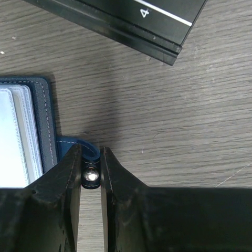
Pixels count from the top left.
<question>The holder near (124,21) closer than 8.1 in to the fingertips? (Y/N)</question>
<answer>Y.</answer>
